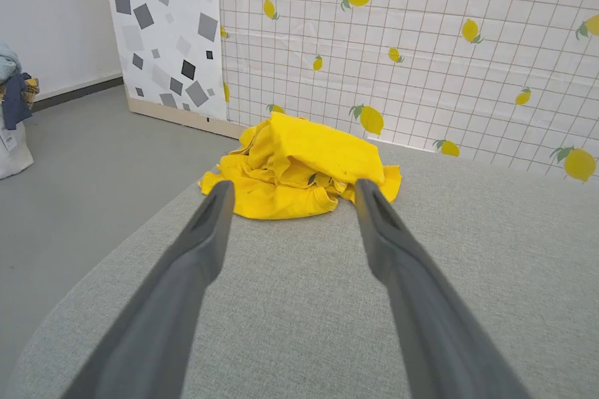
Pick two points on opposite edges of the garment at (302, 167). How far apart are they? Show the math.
Actual size ≈ 11.9 cm
Edges: (291, 218), (313, 122)
Size in the image = sqrt((313 - 291)^2 + (218 - 122)^2) = 98 px
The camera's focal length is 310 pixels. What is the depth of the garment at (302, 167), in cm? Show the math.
Distance from the camera = focal length * actual size / size in the image = 310 * 11.9 / 98 = 37.6 cm
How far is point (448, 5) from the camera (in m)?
0.789
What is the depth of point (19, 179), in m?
1.025
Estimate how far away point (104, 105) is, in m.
1.571
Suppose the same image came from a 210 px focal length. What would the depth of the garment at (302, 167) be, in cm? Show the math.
Distance from the camera = focal length * actual size / size in the image = 210 * 11.9 / 98 = 25.5 cm
